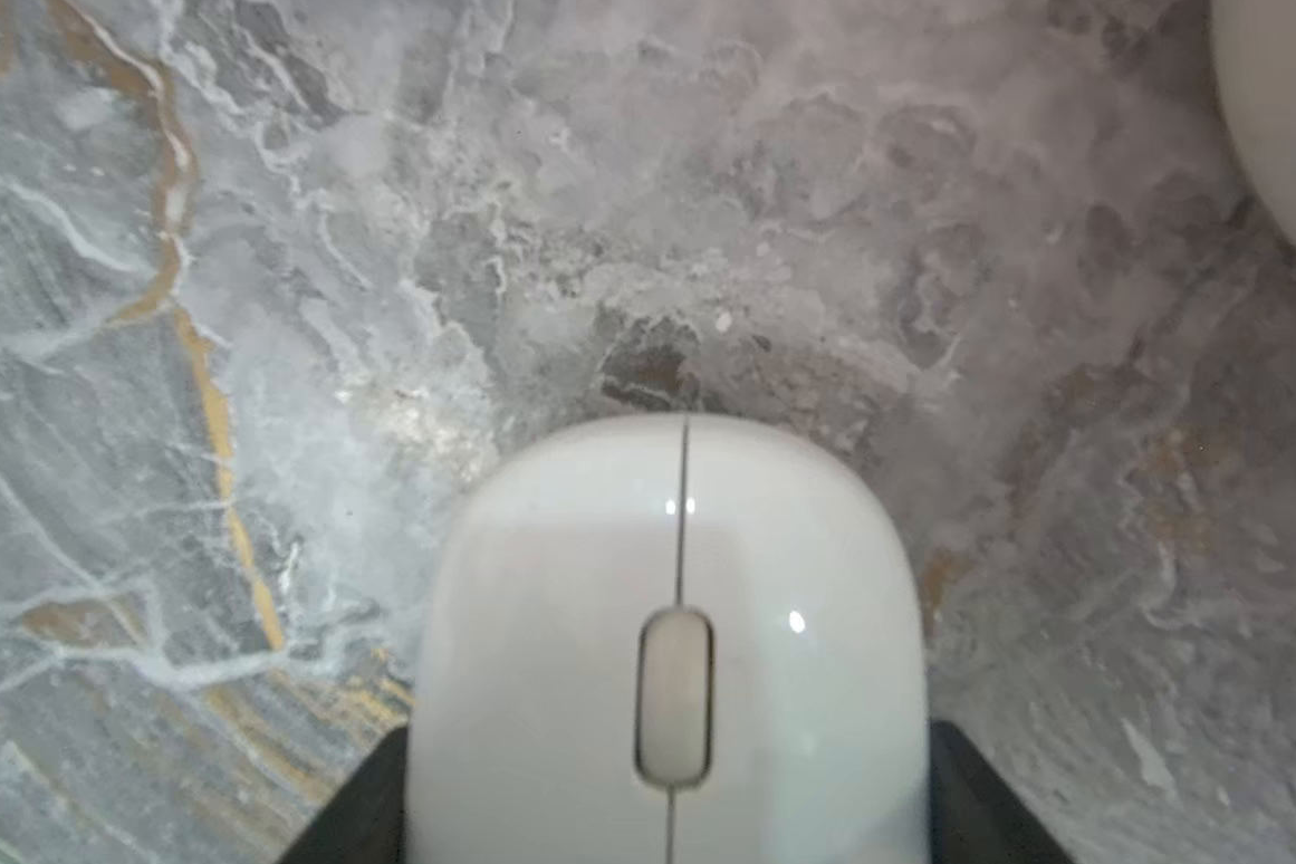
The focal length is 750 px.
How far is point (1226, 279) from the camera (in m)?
0.097
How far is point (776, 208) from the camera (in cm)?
9.9
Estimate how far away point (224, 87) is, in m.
0.100
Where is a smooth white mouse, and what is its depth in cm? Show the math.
Position in the image: (670, 732)
Endpoints: (414, 714), (925, 714)
Apparent size = 925 − 414 = 511 px
Actual size ≈ 5.3 cm
Depth = focal length × actual size / apparent size = 750 × 5.3 / 511 = 7.8 cm
